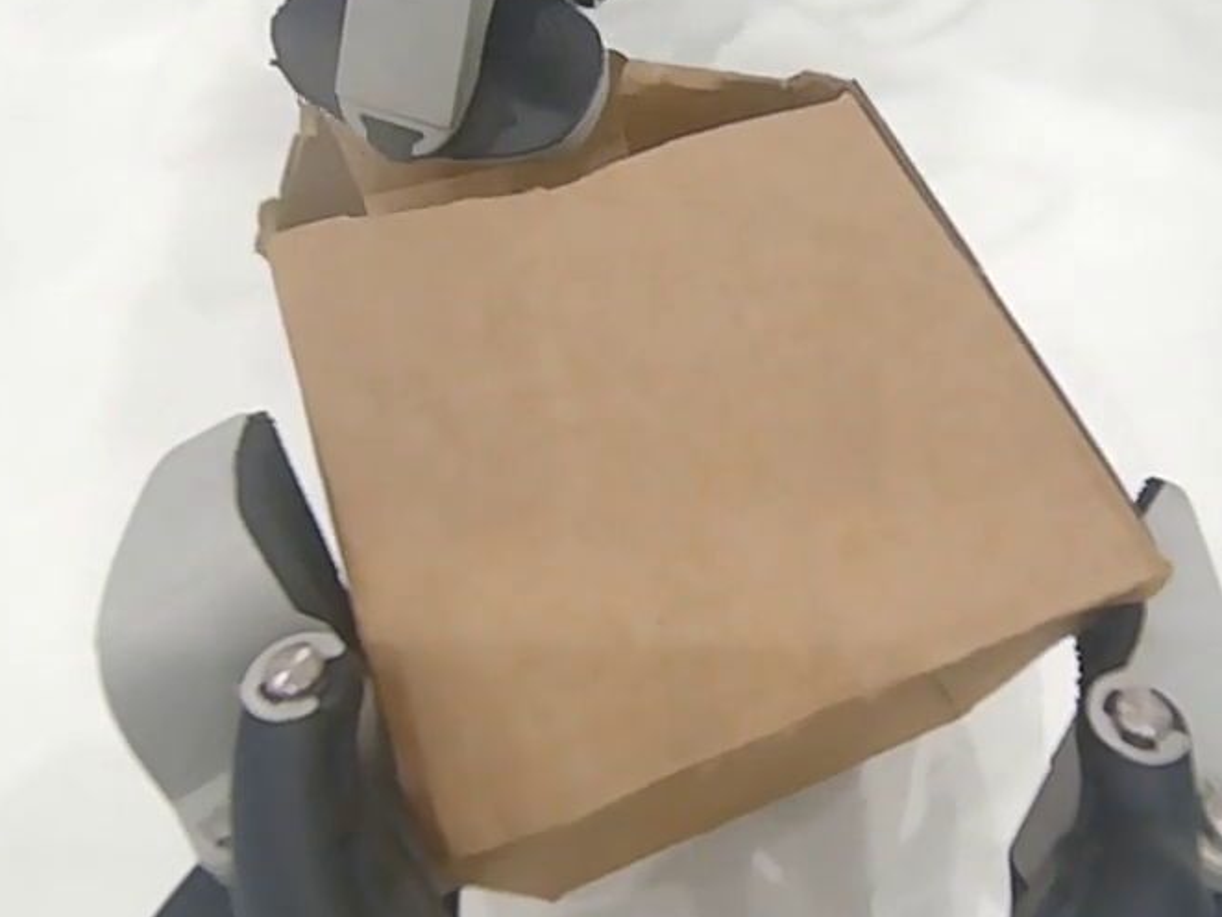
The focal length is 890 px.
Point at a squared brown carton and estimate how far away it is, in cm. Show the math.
Position in the image: (708, 485)
Opposite edges: (339, 544), (975, 264)
Size in pixels = √((975 - 339)² + (544 - 264)²) = 695 px
Real size ≈ 8.0 cm
Distance = focal length × real size / size in pixels = 890 × 8.0 / 695 = 10.2 cm
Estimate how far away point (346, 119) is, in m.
0.15
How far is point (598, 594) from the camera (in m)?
0.09
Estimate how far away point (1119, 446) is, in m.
0.19
